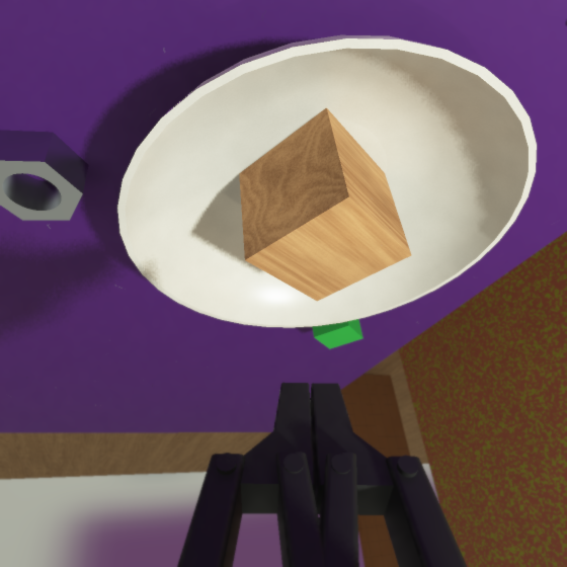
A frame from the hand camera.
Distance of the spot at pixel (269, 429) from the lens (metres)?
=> roughly 0.698m
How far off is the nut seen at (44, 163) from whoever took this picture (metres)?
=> roughly 0.188m
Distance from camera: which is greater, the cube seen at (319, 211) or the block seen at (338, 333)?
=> the block
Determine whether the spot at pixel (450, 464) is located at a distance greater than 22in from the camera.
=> yep
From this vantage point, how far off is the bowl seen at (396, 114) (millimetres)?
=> roughly 204mm
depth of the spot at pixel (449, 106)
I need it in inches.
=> roughly 7.4in
